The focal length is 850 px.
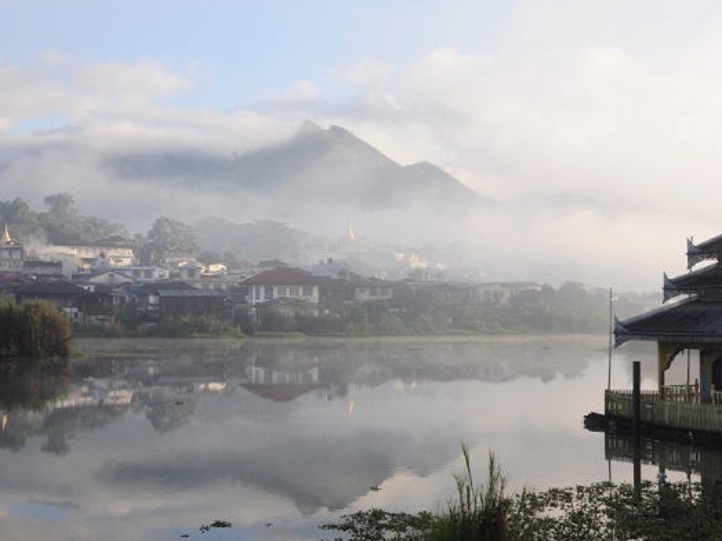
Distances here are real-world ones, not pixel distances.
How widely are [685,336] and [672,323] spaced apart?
1156mm

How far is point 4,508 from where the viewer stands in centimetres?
1852

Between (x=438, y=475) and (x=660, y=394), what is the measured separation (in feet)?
36.2

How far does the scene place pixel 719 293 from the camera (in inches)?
1096

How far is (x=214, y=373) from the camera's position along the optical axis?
5071cm

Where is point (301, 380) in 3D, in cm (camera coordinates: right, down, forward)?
(-338, 624, 4856)

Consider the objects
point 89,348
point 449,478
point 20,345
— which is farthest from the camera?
point 89,348

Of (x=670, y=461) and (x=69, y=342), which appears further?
(x=69, y=342)

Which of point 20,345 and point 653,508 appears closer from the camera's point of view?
point 653,508

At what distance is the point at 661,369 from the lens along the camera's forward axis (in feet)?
95.7

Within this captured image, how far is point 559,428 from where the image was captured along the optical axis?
103 feet

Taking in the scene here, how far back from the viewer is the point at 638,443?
85.4 feet

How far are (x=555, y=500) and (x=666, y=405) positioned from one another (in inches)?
381

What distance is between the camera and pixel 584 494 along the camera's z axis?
19.7 meters

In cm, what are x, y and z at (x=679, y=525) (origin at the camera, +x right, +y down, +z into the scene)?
(622, 497, 1665)

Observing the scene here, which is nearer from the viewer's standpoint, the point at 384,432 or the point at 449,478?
the point at 449,478

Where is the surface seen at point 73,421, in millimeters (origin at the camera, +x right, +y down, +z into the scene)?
(-10529, 5544, 31293)

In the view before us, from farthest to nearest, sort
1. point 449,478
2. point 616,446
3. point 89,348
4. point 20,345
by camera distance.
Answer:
point 89,348, point 20,345, point 616,446, point 449,478

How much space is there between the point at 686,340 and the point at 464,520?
1563cm

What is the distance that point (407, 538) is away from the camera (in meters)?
15.1

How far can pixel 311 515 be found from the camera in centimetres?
1807

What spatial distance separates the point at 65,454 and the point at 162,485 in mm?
5633

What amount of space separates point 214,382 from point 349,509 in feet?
92.2
